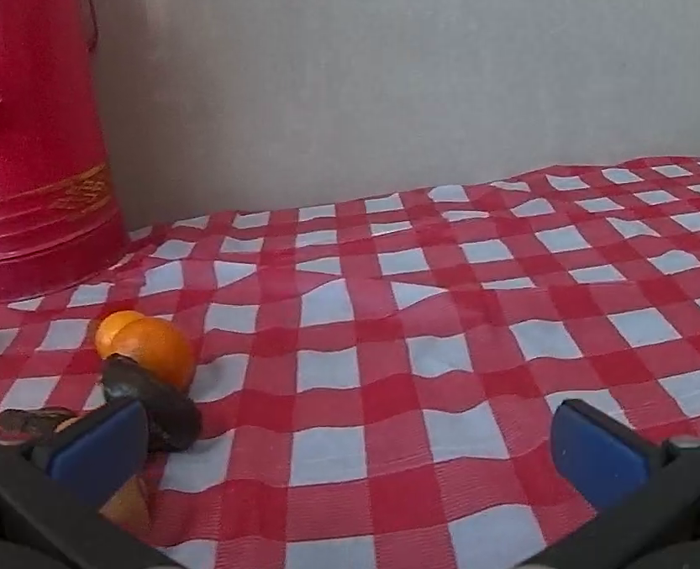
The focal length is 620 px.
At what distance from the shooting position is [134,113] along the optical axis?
52.7 centimetres

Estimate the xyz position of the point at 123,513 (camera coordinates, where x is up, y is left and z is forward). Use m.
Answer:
(-0.075, 0.073, 0.183)

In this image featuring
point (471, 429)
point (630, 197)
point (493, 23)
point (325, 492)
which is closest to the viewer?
point (325, 492)

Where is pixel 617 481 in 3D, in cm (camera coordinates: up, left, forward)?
(-3.5, -4.7, 10.0)

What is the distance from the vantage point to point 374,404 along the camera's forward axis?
0.27m

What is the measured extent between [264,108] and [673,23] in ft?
1.33

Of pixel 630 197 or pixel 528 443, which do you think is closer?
pixel 528 443

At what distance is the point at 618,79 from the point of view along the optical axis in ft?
1.76

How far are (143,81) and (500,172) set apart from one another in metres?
0.34

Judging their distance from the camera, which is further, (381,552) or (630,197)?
(630,197)

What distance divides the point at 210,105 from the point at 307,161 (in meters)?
0.10

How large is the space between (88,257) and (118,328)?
16.2cm

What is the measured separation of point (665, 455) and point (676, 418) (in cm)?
16.7

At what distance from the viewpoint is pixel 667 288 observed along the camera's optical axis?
0.33 meters

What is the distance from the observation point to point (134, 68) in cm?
51.1

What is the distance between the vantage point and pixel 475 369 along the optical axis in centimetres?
28.5

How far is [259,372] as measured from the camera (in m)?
0.31

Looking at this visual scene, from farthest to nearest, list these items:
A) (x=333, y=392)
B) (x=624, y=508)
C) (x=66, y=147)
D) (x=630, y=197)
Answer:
(x=630, y=197) → (x=66, y=147) → (x=333, y=392) → (x=624, y=508)

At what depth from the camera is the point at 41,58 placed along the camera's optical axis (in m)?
0.38

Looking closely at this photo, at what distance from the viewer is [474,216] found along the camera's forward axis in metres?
0.46

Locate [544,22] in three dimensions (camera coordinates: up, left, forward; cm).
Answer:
(23.6, -17.7, 51.3)

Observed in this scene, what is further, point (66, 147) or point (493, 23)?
point (493, 23)

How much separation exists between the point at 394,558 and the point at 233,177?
425 mm
